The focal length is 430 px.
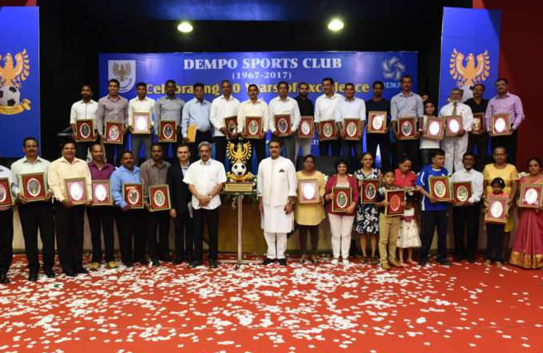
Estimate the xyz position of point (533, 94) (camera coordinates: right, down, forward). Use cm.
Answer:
(545, -171, 904)

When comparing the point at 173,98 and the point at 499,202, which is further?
the point at 173,98

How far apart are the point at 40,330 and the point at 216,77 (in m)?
7.41

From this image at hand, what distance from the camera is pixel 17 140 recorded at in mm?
7391

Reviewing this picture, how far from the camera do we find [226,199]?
21.6 feet

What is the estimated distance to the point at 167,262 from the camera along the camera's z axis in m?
5.98

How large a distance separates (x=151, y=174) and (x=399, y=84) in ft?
21.0

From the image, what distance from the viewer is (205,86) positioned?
32.5 feet

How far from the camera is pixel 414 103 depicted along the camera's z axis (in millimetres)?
6902

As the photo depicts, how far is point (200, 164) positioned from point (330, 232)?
221 centimetres

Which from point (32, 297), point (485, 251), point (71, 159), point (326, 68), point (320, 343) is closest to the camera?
point (320, 343)

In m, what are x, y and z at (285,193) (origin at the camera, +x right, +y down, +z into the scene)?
(0.20, 0.23, 5.92)

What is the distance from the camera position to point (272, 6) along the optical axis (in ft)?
32.6

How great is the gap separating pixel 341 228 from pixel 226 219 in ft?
5.92

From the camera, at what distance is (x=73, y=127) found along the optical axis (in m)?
6.59

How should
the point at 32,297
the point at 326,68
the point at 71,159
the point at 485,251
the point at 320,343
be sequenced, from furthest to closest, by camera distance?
the point at 326,68, the point at 485,251, the point at 71,159, the point at 32,297, the point at 320,343

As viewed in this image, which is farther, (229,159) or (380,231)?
(229,159)

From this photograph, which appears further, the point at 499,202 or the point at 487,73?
the point at 487,73

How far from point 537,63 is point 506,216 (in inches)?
195

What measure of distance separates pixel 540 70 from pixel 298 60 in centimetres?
505

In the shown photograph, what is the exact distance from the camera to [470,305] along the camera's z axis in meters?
4.05

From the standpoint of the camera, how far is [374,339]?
323 centimetres

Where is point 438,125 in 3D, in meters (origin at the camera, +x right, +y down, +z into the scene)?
(2.57, -0.78, 6.67)
